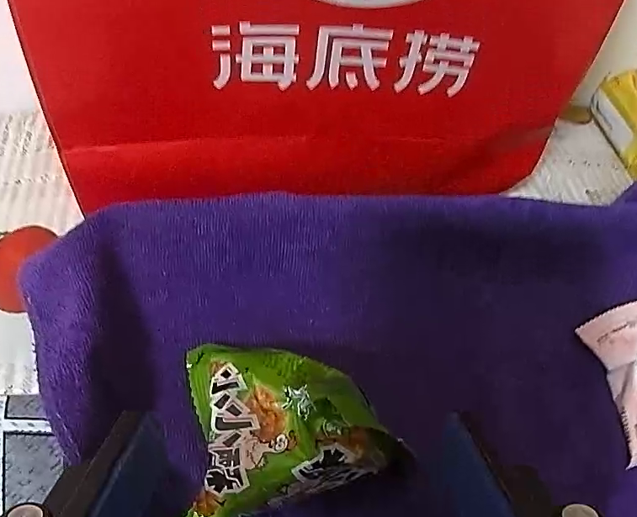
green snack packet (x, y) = (286, 438)
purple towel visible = Y
